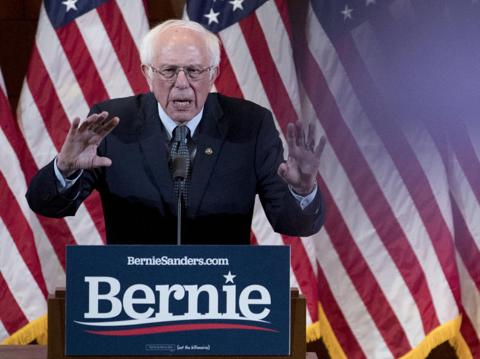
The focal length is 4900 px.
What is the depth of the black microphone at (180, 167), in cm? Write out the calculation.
Opposite edges: (180, 154), (180, 180)
Actual span parallel to the image plane ≈ 6.7 cm
Apparent span = 180 - 154 = 26 px
Depth = focal length * actual span / apparent span = 4900 * 6.7 / 26 = 1262.7 cm
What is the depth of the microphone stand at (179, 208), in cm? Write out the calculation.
Opposite edges: (180, 178), (179, 245)
Actual span parallel to the image plane ≈ 17.5 cm
Apparent span = sqrt((180 - 179)^2 + (245 - 178)^2) = 67 px
Depth = focal length * actual span / apparent span = 4900 * 17.5 / 67 = 1279.9 cm
